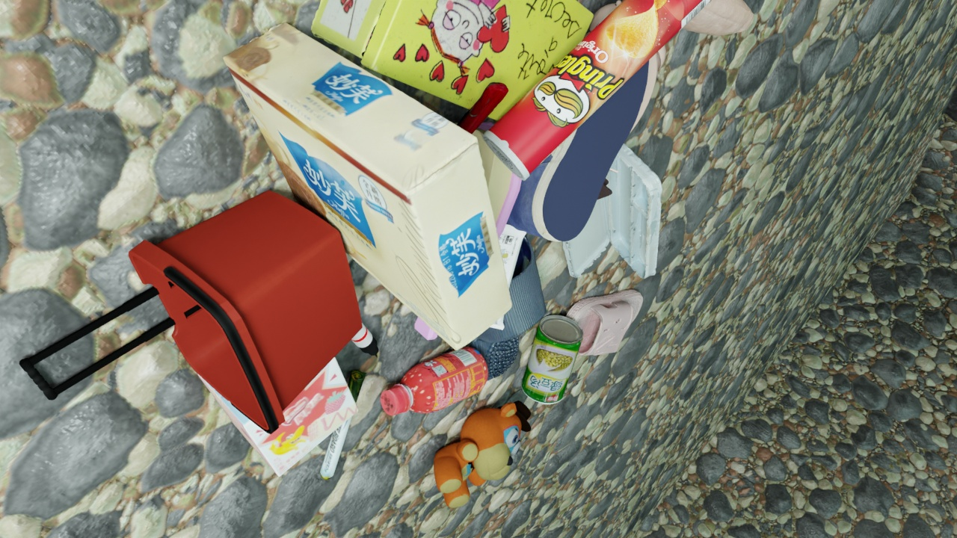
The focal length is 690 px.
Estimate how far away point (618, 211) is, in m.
0.846
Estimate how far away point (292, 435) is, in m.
0.570
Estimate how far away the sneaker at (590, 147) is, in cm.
68.3
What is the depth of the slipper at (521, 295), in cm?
83.9
